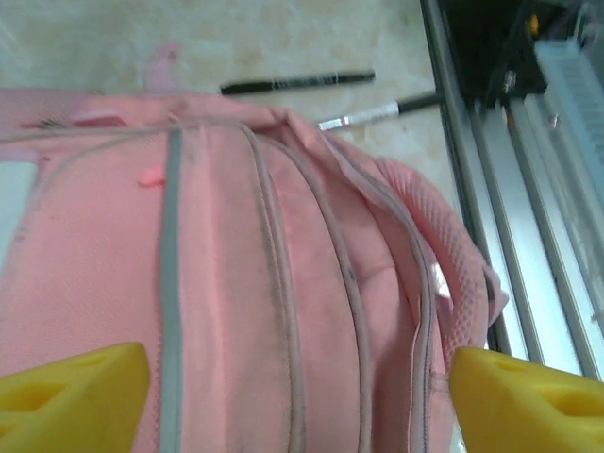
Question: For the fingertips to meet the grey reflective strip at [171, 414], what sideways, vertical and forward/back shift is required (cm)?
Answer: 5.3 centimetres to the left, 6.5 centimetres down, 3.4 centimetres forward

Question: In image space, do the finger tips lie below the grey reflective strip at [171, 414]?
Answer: no

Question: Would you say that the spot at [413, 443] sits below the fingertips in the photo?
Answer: yes

